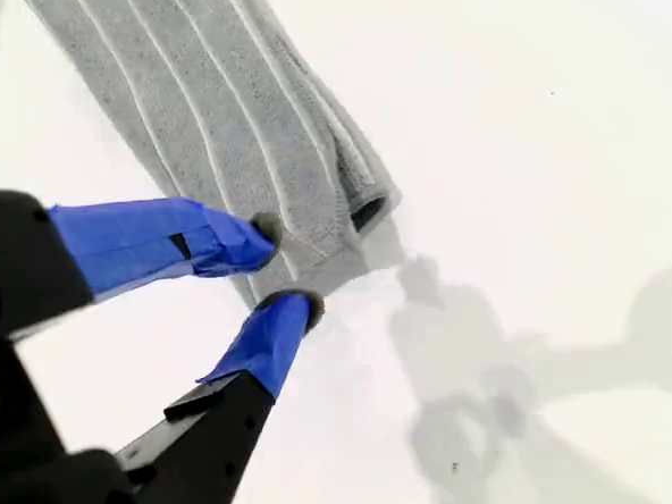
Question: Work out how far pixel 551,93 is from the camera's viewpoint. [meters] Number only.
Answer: 0.181

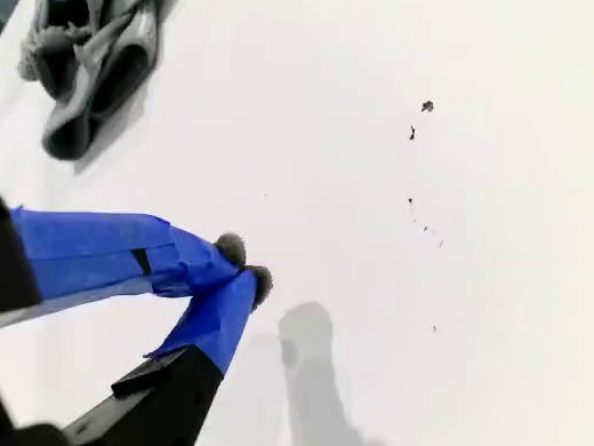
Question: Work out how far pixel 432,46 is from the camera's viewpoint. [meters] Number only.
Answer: 0.154

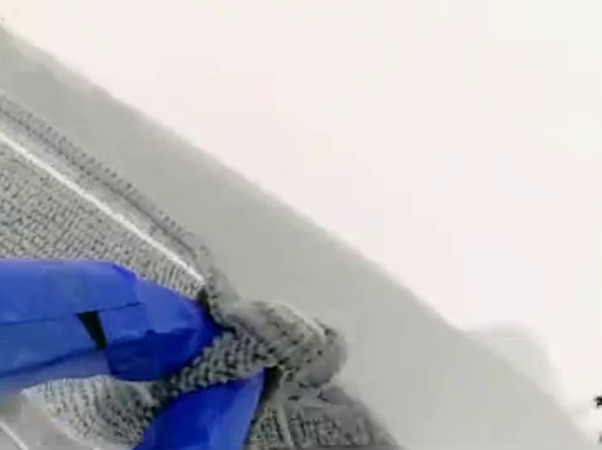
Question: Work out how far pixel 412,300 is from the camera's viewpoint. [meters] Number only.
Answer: 0.197

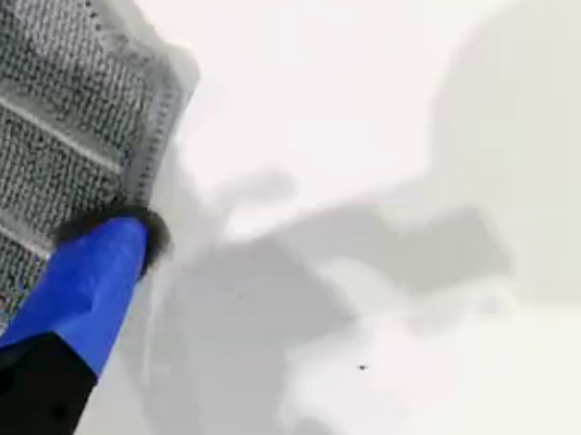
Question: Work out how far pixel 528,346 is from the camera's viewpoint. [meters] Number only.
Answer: 0.136

